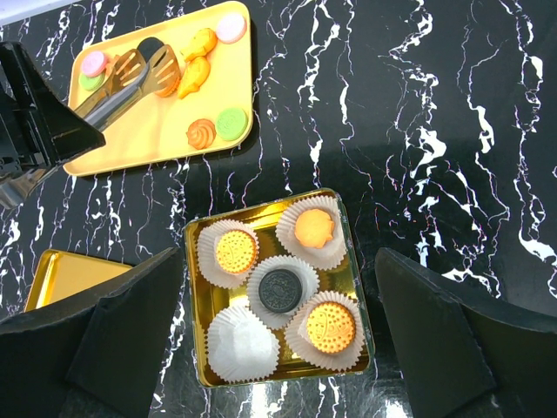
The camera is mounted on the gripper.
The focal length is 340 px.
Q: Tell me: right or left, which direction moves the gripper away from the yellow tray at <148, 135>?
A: Right
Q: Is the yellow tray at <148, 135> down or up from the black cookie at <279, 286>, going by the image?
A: Up
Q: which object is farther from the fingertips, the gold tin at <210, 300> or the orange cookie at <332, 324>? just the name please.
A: The gold tin
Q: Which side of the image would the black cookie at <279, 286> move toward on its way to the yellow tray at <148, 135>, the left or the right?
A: Left
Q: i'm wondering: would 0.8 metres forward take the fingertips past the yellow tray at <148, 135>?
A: Yes
